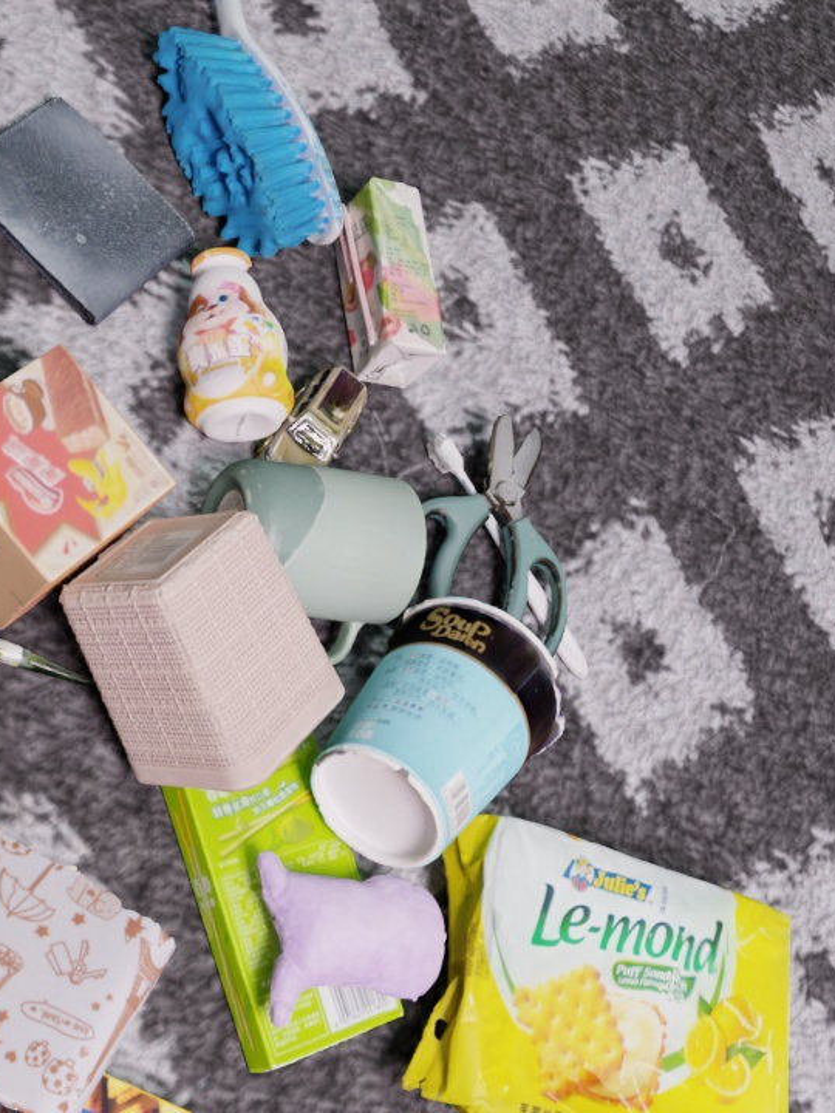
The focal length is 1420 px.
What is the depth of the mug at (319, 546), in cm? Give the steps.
Edge pixels: (250, 458), (392, 620)
Actual size ≈ 11.9 cm
Apparent size = √((392 - 250)² + (620 - 458)²) = 215 px
Depth = focal length · actual size / apparent size = 1420 · 11.9 / 215 = 78.6 cm
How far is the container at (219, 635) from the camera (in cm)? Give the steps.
Edge pixels: (135, 529), (264, 781)
Actual size ≈ 14.0 cm
Apparent size = √((264 - 135)² + (781 - 529)²) = 283 px
Depth = focal length · actual size / apparent size = 1420 · 14.0 / 283 = 70.2 cm
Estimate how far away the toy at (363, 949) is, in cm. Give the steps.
Edge pixels: (272, 925), (445, 925)
Actual size ≈ 8.6 cm
Apparent size = 445 - 272 = 173 px
Depth = focal length · actual size / apparent size = 1420 · 8.6 / 173 = 70.6 cm
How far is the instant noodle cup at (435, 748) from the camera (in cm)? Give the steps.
Edge pixels: (528, 628), (329, 829)
Actual size ≈ 15.0 cm
Apparent size = √((528 - 329)² + (829 - 628)²) = 283 px
Depth = focal length · actual size / apparent size = 1420 · 15.0 / 283 = 75.3 cm
